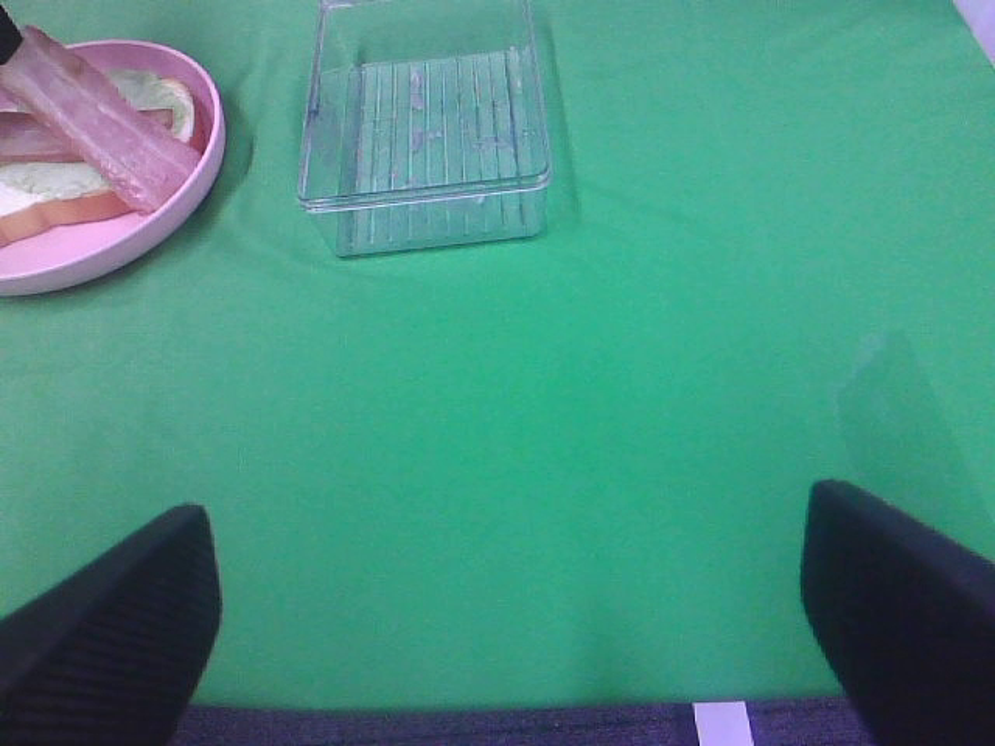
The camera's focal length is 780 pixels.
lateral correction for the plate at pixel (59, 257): left
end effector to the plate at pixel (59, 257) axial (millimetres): 338
